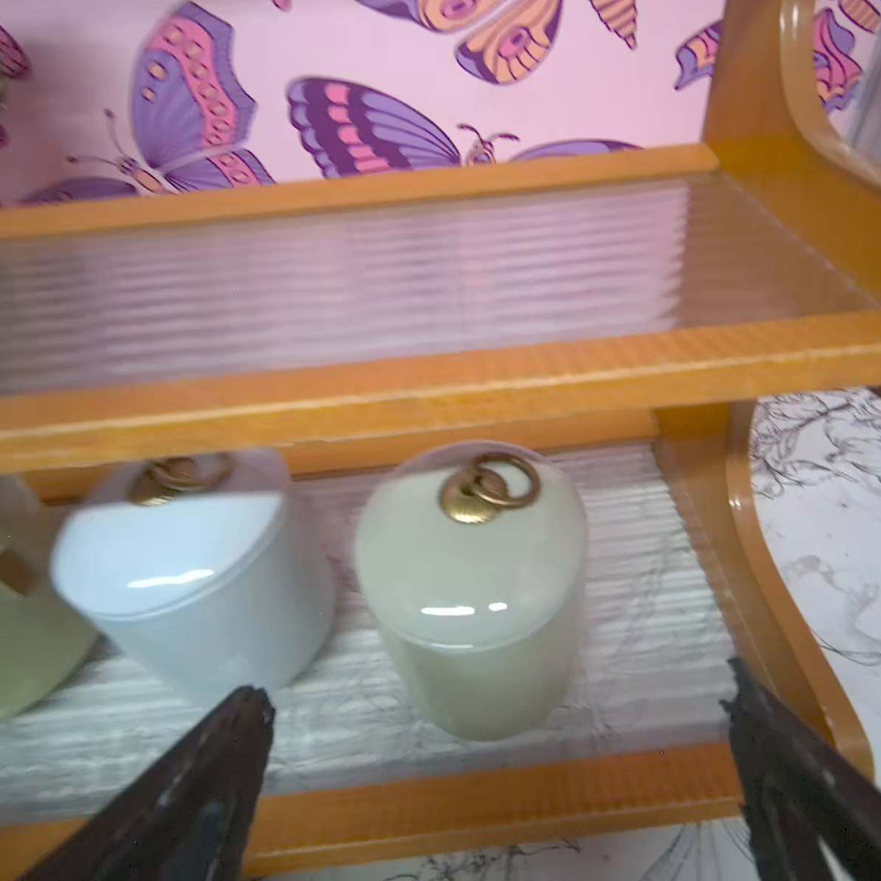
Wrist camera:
Centering the tool tip on the white canister seen at x=470, y=537 calls for a sideways translation of 0.8 centimetres to the left.
In the gripper's forward direction, the gap from the tips to the white canister seen at x=470, y=537 measures 5.8 centimetres.
